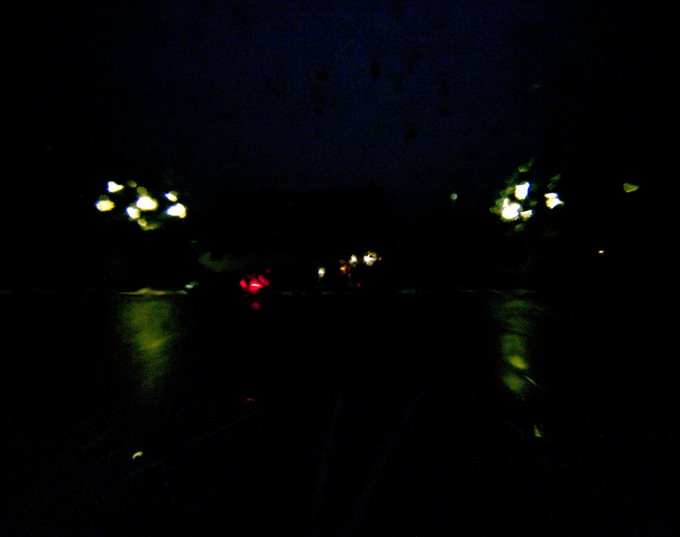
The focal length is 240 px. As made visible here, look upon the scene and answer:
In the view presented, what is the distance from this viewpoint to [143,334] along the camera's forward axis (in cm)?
619

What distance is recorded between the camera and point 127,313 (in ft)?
29.0

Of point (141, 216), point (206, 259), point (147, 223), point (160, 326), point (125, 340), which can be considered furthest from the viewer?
point (147, 223)

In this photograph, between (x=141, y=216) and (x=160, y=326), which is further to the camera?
(x=141, y=216)

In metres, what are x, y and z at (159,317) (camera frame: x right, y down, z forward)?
(-6.29, 1.58, 8.24)

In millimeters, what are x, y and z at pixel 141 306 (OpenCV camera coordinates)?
(-8728, 1559, 10439)

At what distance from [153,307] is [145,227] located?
1878 centimetres

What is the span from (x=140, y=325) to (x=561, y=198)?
26808 mm

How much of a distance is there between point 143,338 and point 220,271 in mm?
15215

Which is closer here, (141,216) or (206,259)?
(206,259)

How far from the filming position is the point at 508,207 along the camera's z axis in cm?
2745

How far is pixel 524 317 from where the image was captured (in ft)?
27.5

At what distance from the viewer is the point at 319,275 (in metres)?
19.8

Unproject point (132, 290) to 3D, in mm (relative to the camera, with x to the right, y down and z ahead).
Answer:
(-16720, 1553, 19134)

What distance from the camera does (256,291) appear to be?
12.9 metres

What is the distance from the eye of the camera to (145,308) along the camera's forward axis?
9.93 meters

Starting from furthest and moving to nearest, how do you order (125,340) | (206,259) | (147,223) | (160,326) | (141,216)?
(147,223) → (141,216) → (206,259) → (160,326) → (125,340)

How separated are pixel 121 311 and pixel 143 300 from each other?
404 centimetres

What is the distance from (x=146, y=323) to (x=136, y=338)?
1.72m

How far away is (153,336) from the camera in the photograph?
19.5 feet

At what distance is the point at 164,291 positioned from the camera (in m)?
17.8

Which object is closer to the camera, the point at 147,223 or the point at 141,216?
the point at 141,216

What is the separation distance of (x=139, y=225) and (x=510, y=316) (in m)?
30.0
